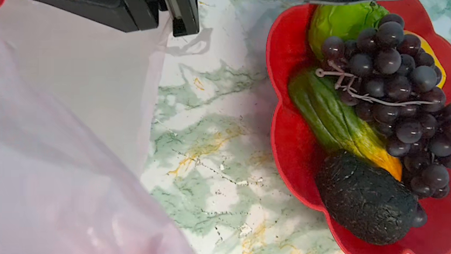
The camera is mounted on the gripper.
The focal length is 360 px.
In a top-to-bottom list of what's in the photo, would the purple grapes near <396, 97> be placed after the dark avocado? Answer: no
Suppose I mirror this picture across its horizontal axis. Would the dark avocado then appear on the right or left? Answer: right
